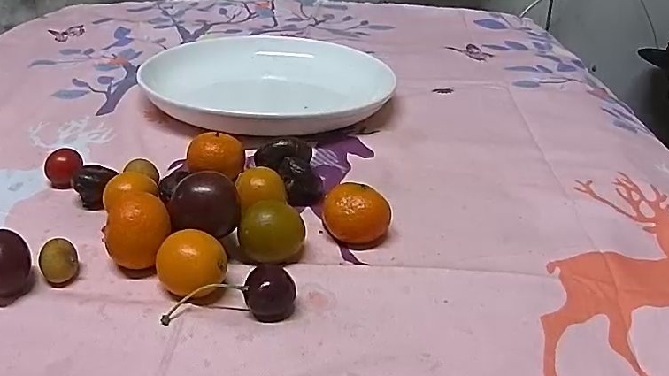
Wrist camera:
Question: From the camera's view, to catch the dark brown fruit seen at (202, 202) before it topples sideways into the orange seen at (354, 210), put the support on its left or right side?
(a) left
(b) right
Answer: b

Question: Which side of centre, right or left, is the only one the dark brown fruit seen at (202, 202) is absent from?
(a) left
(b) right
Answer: b

